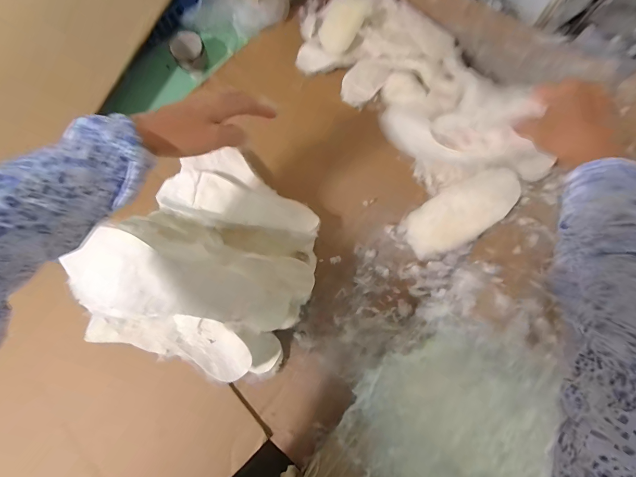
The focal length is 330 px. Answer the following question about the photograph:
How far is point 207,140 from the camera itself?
0.297 metres

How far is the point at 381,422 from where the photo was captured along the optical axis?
0.461 m

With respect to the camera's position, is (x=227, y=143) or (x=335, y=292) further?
(x=335, y=292)

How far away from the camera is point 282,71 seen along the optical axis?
2.096ft

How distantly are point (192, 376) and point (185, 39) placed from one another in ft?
1.982

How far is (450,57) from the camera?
0.571 meters

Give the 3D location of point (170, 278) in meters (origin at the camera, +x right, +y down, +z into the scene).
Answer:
(-0.192, 0.053, 0.428)

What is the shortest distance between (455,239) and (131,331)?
49.6 cm

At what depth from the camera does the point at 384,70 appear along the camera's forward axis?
2.022ft

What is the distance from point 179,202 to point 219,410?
33.5cm

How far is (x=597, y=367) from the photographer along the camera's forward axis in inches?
9.49

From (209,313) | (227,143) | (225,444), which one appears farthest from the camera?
(225,444)

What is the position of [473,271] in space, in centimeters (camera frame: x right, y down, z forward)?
(22.2, 4.7, 47.0)

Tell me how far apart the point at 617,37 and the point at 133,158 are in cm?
63.3

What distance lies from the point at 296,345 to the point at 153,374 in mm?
220

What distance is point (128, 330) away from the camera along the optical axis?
0.466 meters

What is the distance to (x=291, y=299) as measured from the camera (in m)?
0.488

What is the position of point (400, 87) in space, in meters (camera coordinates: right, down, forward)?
(0.152, -0.277, 0.605)

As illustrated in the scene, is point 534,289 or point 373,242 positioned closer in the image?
point 534,289

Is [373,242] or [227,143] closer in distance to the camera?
[227,143]

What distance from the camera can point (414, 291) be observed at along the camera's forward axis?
528 mm

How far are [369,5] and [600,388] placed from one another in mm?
656

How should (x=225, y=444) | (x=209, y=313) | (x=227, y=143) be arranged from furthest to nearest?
(x=225, y=444)
(x=209, y=313)
(x=227, y=143)
